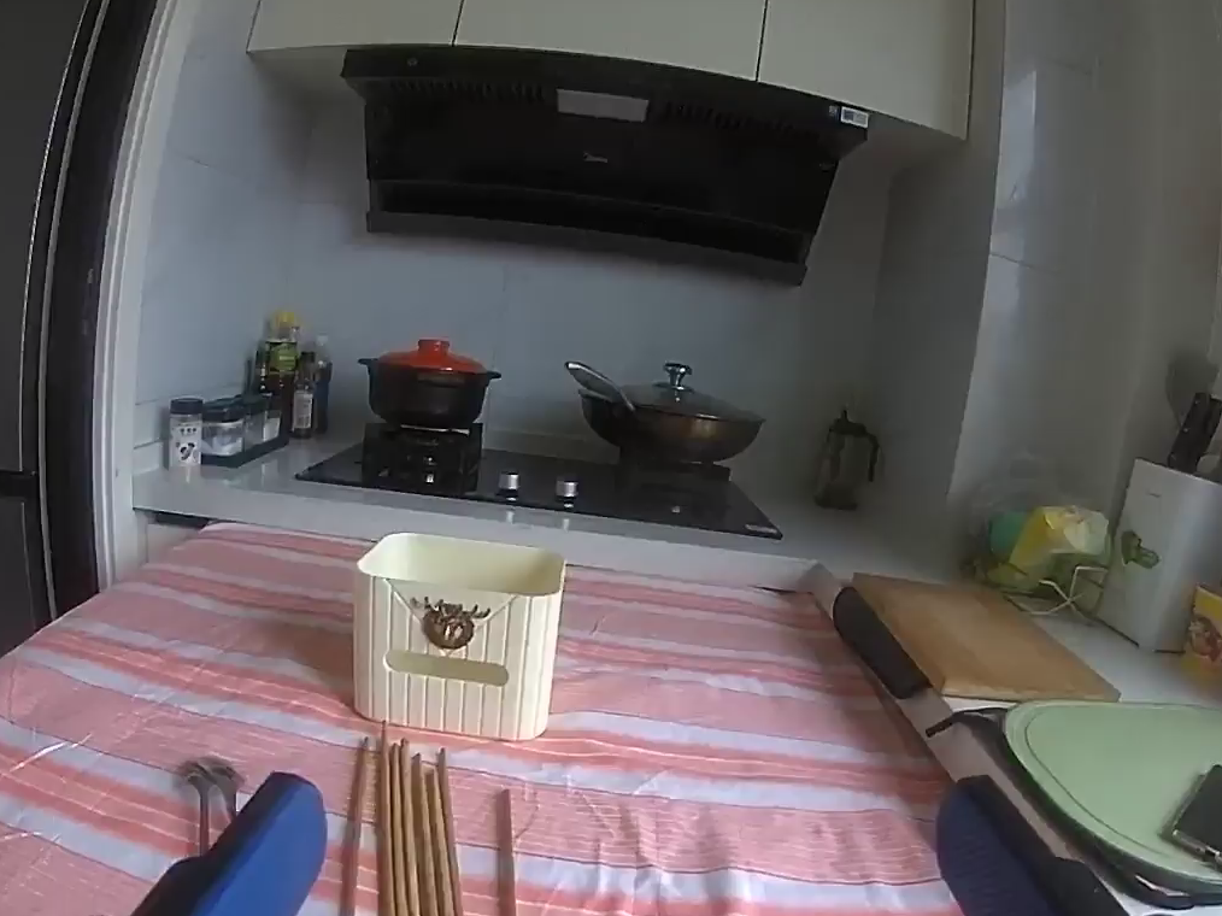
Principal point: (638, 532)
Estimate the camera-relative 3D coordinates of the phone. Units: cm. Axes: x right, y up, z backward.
(42.6, -19.3, -38.0)
